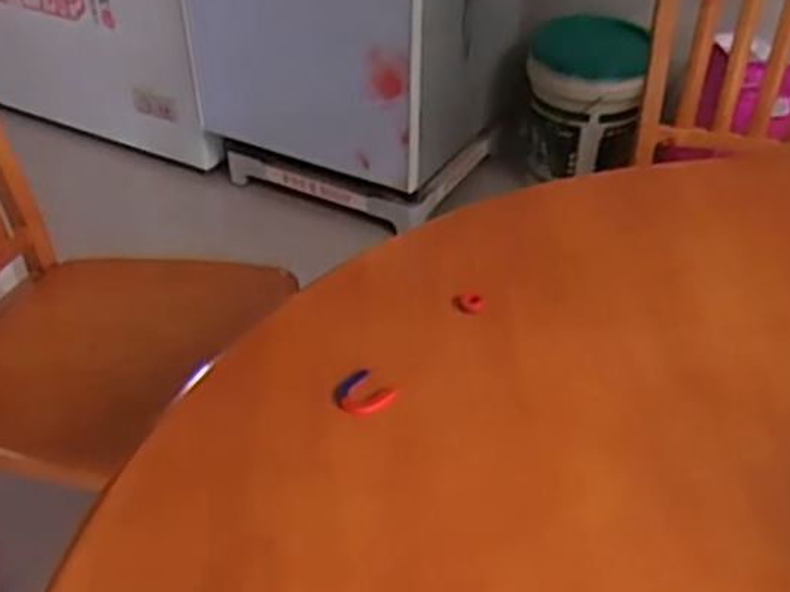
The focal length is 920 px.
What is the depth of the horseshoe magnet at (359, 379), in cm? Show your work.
Edges: (341, 380), (381, 409)
Real size ≈ 3.8 cm
Size in the image = √((381 - 341)² + (409 - 380)²) = 49 px
Depth = focal length × real size / size in the image = 920 × 3.8 / 49 = 71.3 cm
